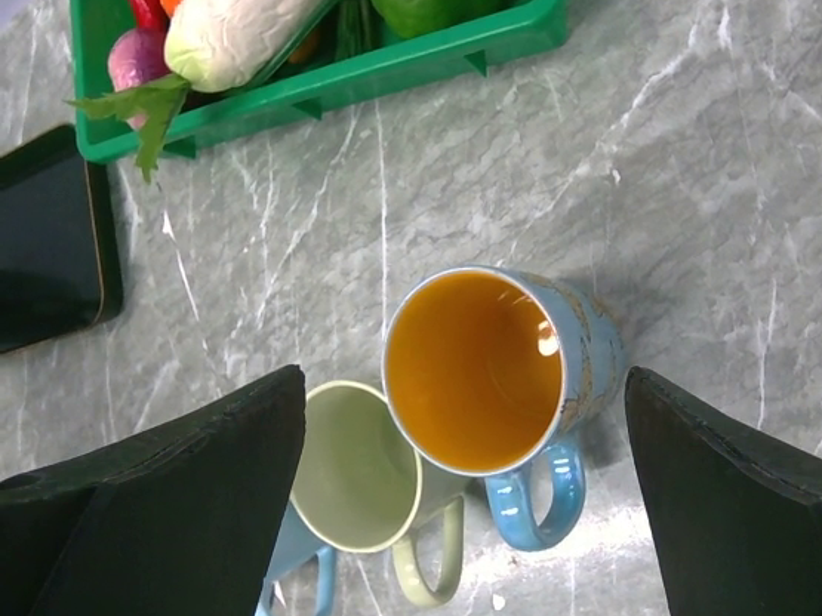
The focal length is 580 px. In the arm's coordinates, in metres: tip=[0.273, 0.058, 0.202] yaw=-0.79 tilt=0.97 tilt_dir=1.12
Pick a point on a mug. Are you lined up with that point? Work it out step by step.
Mug: pixel (501, 360)
Where the gripper would land, going straight down: (571, 359)
Offset right in the image ≈ -0.071 m
Offset up in the image ≈ -0.010 m
Image right, in the arm's axes = (cos(yaw), sin(yaw)) = (cos(-0.79), sin(-0.79)) = (0.704, -0.710)
Image up, in the arm's axes = (-sin(yaw), cos(yaw)) = (0.710, 0.704)
Move = offset right × image right + offset up × image up = -0.071 × (0.704, -0.710) + (-0.010) × (0.710, 0.704) = (-0.057, 0.043) m
New position = tip + move = (0.273, 0.058) + (-0.057, 0.043) = (0.216, 0.101) m
Distance to move = √((-0.057)² + 0.043²) = 0.071 m
Lined up (within 0.02 m)? 0.071 ≥ 0.02, so no
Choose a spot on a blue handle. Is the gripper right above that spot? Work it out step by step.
Blue handle: pixel (508, 489)
Where the gripper would land, going straight down: (571, 359)
Offset right in the image ≈ -0.027 m
Offset up in the image ≈ -0.055 m
Image right, in the arm's axes = (cos(yaw), sin(yaw)) = (cos(-0.79), sin(-0.79)) = (0.704, -0.710)
Image up, in the arm's axes = (-sin(yaw), cos(yaw)) = (0.710, 0.704)
Move = offset right × image right + offset up × image up = -0.027 × (0.704, -0.710) + (-0.055) × (0.710, 0.704) = (-0.058, -0.020) m
New position = tip + move = (0.273, 0.058) + (-0.058, -0.020) = (0.215, 0.038) m
Distance to move = √((-0.058)² + (-0.020)²) = 0.061 m
Lined up (within 0.02 m)? 0.061 ≥ 0.02, so no
